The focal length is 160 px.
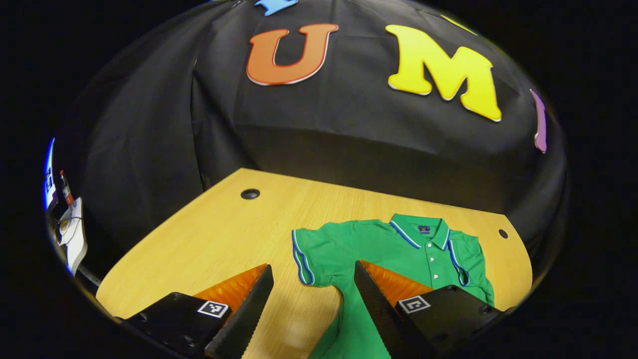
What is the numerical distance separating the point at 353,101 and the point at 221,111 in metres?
0.404

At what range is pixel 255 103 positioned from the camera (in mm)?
374

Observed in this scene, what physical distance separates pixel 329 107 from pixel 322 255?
1.181 ft

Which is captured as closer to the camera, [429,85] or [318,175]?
[429,85]

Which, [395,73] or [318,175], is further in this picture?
[318,175]

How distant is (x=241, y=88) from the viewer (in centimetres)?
35.4

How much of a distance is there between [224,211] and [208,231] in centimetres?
7.0

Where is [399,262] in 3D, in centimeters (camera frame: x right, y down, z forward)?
(14.6, 16.3, 22.3)

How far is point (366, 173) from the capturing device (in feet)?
1.389

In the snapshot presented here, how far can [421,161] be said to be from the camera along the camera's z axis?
362mm

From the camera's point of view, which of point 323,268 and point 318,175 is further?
point 318,175

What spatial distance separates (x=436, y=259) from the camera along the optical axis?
0.210 m

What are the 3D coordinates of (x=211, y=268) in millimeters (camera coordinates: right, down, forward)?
(-178, 164, 185)

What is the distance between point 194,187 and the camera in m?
0.537

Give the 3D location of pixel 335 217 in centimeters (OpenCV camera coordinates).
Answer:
(4.0, 8.9, 34.5)

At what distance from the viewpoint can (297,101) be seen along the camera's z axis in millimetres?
354

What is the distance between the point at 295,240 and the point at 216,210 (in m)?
0.209

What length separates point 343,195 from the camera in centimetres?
42.1

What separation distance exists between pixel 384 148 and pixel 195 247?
491mm

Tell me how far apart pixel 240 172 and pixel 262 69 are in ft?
1.242

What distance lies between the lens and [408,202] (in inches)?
16.16
